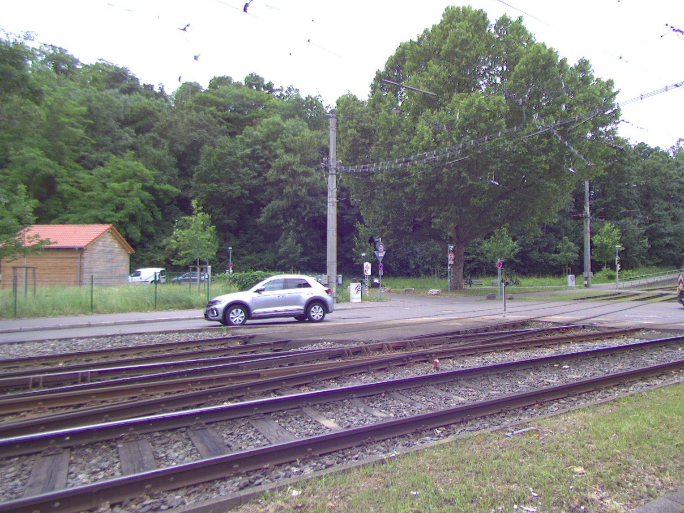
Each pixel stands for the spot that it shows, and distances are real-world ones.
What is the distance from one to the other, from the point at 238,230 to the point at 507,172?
37.1m

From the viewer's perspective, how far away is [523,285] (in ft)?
130

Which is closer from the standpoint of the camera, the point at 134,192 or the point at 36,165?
the point at 36,165

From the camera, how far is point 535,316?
49.3 ft

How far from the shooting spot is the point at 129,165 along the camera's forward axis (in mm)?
52009

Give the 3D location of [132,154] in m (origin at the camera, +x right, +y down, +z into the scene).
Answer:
(-25.38, -11.89, 55.01)

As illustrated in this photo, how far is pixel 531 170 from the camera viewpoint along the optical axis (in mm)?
30322

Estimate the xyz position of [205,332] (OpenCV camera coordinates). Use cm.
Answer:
(-356, 191, 1169)

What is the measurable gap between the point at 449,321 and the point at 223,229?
4619 centimetres

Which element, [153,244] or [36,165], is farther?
[153,244]

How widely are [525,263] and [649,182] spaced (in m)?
20.6

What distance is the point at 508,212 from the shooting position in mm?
36205

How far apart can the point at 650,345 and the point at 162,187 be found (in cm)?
5200

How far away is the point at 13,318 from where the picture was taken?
16737 millimetres

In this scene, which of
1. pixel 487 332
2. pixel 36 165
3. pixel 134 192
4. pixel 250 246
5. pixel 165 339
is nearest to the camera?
pixel 165 339

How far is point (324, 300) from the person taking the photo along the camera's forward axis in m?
14.8

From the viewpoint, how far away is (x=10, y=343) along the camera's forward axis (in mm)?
9757

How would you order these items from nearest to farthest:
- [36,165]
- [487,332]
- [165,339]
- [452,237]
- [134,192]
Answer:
[165,339]
[487,332]
[452,237]
[36,165]
[134,192]

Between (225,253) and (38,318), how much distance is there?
37264 millimetres

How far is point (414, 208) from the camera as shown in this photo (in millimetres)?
37900

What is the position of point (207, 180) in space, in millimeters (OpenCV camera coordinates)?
(-15942, -8606, 53171)

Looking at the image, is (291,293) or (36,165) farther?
(36,165)

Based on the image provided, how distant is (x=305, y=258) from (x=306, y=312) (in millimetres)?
41732
